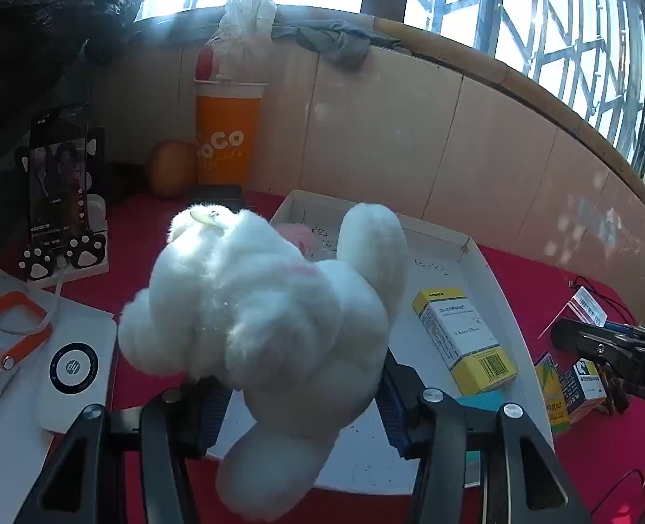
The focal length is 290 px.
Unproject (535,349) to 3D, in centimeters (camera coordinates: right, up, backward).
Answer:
(25.4, -10.2, -25.8)

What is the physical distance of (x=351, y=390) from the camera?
0.268 feet

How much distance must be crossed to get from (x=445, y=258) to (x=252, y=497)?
369mm

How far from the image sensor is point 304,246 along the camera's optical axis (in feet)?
0.777

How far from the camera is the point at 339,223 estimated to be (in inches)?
14.40

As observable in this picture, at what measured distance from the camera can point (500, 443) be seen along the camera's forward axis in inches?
2.19

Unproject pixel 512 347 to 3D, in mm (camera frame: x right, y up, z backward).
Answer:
(181, -79, -219)

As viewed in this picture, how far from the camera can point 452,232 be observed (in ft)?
1.172

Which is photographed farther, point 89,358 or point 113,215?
point 113,215

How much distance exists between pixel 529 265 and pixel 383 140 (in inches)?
13.81

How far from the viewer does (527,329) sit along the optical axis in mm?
286

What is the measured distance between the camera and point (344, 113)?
13.72 inches

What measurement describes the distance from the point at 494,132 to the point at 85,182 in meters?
0.526

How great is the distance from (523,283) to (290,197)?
37.8 cm

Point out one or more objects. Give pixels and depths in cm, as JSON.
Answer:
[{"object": "white plush toy", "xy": [268, 322], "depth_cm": 6.4}]

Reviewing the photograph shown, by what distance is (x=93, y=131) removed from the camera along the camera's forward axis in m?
0.211

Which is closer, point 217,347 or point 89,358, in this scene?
point 217,347

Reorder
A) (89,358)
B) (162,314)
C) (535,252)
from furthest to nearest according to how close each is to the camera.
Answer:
(535,252) > (89,358) > (162,314)
